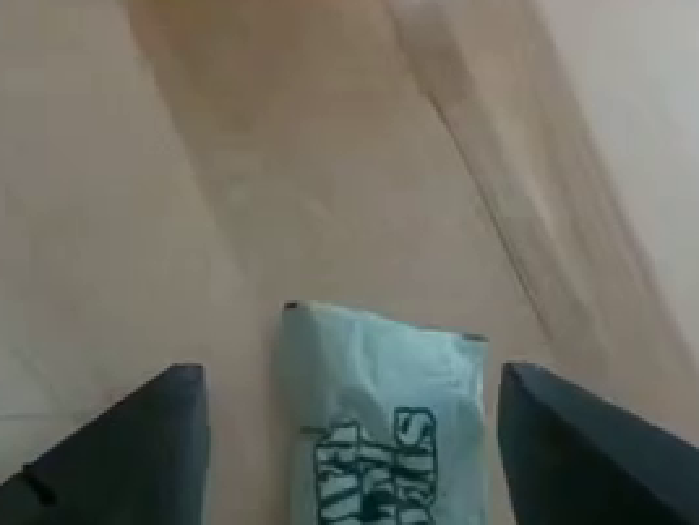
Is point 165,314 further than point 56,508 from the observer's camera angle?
Yes

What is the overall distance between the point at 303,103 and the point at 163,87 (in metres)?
0.019

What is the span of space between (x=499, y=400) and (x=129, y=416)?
0.160ft

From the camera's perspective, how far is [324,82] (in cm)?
11.9

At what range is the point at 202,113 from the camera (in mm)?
114

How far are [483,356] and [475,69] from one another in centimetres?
4.2

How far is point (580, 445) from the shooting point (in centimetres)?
8.7

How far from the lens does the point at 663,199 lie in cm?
12.9

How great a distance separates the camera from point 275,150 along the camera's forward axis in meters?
0.116

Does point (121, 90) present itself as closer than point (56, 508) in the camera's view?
No

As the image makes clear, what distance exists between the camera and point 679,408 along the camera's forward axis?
0.124 metres

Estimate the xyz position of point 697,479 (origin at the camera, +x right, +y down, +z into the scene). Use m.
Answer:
(0.031, 0.019, 0.078)

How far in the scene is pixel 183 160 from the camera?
0.112 m

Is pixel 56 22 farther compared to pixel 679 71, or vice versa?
pixel 679 71

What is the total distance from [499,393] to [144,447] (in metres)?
0.053

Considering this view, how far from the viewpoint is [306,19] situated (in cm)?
12.0

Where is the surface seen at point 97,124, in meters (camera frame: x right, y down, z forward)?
(-0.033, -0.018, 0.111)

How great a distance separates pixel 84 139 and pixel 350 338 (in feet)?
0.142

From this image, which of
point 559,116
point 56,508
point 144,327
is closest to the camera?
point 56,508

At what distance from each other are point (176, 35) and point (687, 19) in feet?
0.260

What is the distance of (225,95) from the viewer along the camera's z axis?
0.116 m

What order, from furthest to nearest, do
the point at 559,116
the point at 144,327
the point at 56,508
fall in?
the point at 559,116
the point at 144,327
the point at 56,508

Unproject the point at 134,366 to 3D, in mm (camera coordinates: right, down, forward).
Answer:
(-27, 13, 106)
